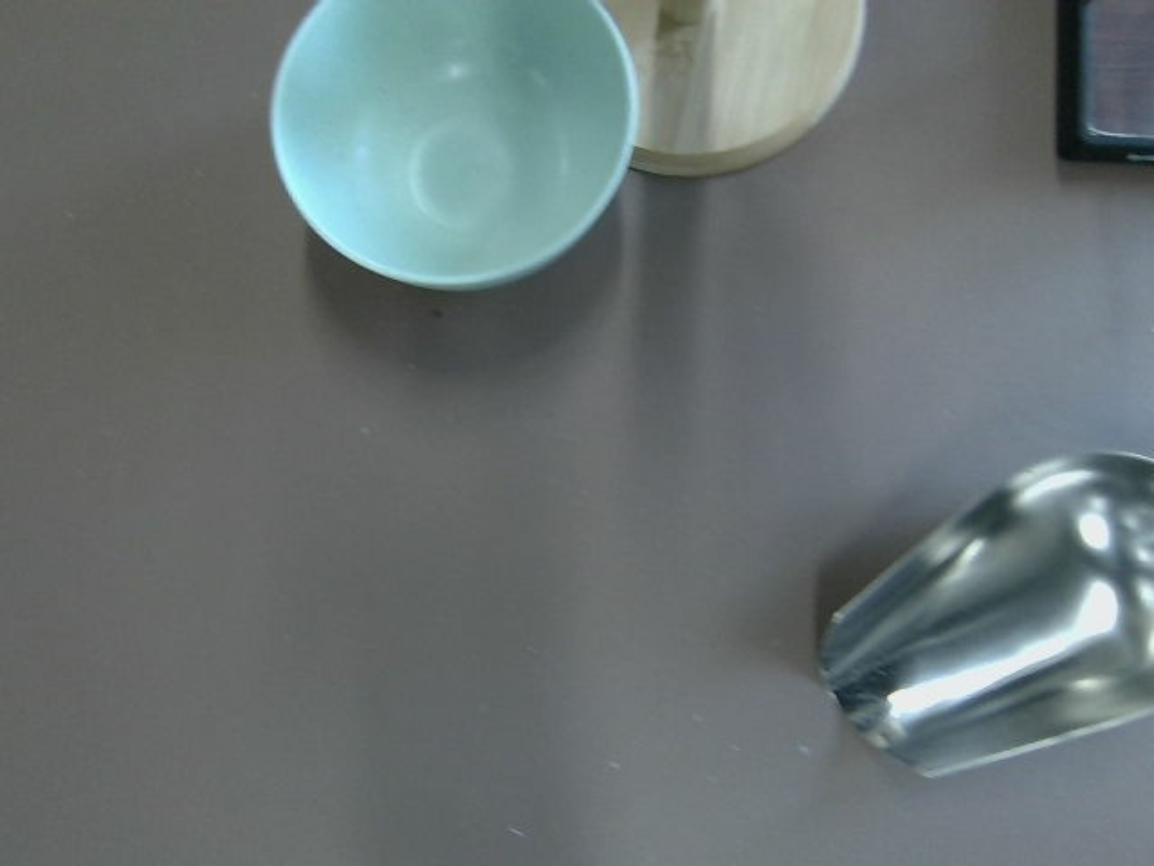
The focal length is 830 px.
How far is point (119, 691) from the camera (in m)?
0.340
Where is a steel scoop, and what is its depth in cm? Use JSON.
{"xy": [999, 641], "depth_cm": 31.3}
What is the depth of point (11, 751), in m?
0.339
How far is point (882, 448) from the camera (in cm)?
34.3
